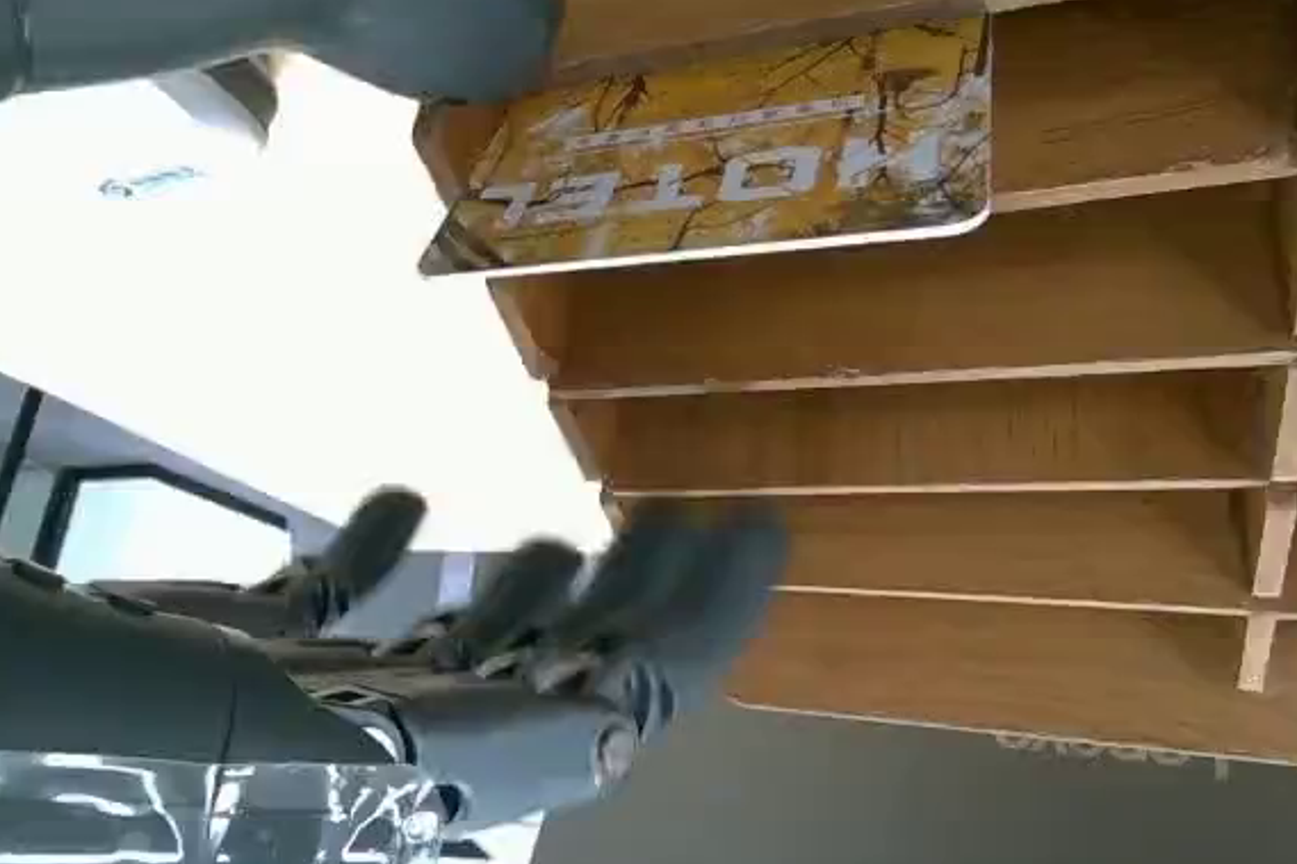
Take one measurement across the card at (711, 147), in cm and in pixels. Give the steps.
True span: about 5.5 cm
Edges: (470, 170), (990, 122)
Apparent span = sqrt((990 - 470)^2 + (170 - 122)^2) = 522 px
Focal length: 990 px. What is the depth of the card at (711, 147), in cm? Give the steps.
Depth = focal length * true span / apparent span = 990 * 5.5 / 522 = 10.4 cm
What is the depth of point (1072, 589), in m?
0.161
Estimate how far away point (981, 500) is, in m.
0.173
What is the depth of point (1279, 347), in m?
0.119
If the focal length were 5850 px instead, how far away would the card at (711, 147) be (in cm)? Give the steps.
Depth = focal length * true span / apparent span = 5850 * 5.5 / 522 = 61.6 cm
